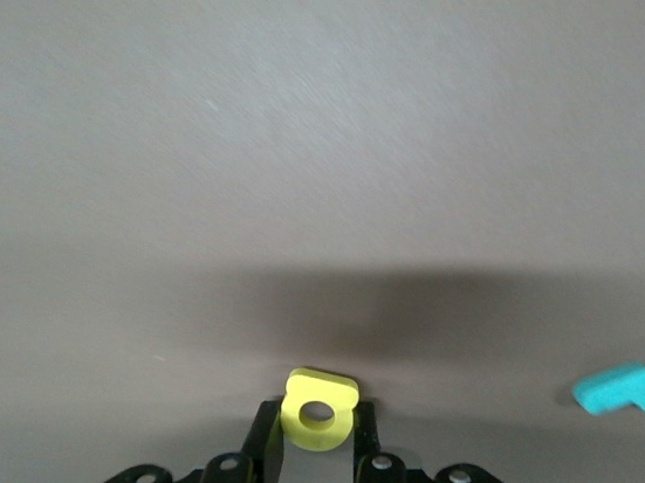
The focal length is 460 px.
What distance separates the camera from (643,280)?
0.145 m

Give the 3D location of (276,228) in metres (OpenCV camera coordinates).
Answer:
(-0.016, -0.004, 0.158)

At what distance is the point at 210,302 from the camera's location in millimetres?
163

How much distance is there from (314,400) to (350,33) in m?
0.124

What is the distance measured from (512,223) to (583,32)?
0.209ft

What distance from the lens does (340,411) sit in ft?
0.494

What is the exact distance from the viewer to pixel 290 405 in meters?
0.151

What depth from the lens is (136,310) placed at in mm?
166

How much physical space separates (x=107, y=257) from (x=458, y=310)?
126mm

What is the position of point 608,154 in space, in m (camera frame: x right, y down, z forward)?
(0.093, -0.028, 0.143)

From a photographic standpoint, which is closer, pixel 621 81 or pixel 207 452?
pixel 621 81

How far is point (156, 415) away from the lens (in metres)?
0.170

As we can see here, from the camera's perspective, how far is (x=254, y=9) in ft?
0.498

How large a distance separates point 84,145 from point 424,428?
156mm

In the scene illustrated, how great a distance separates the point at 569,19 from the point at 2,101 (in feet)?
0.631

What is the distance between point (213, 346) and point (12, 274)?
0.079 metres

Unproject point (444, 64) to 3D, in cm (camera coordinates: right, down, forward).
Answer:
(3.9, -5.7, 14.6)

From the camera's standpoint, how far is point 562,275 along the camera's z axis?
148 millimetres

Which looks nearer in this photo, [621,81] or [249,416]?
[621,81]

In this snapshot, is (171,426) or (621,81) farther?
(171,426)

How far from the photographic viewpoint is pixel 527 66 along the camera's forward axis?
0.470 ft
